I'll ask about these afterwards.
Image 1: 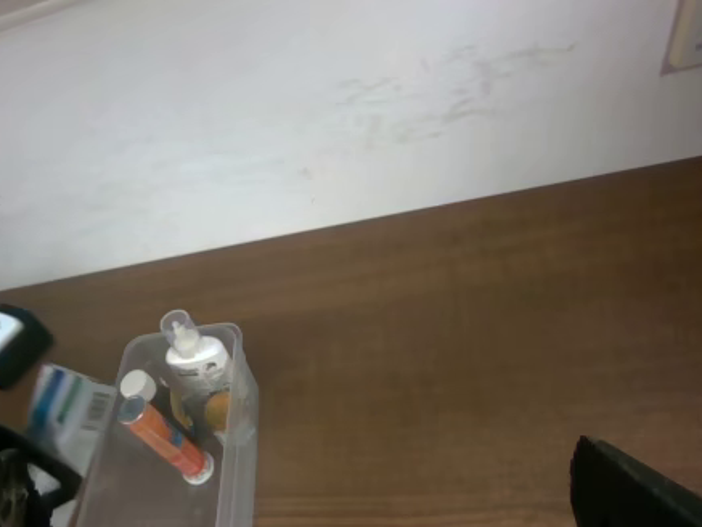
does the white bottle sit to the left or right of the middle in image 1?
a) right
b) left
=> b)
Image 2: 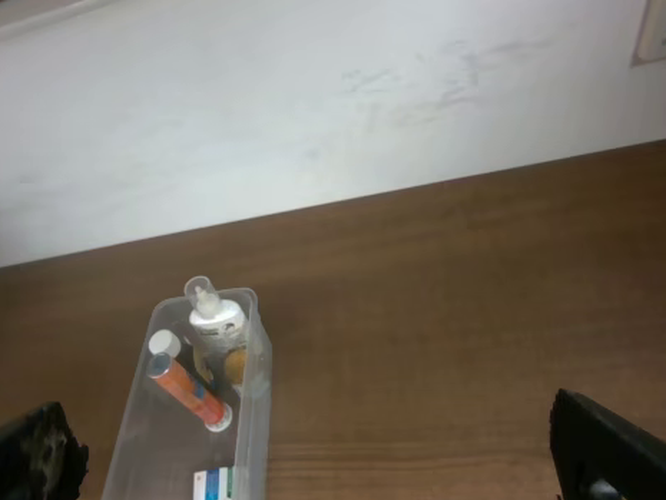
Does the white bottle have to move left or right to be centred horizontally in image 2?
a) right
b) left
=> a)
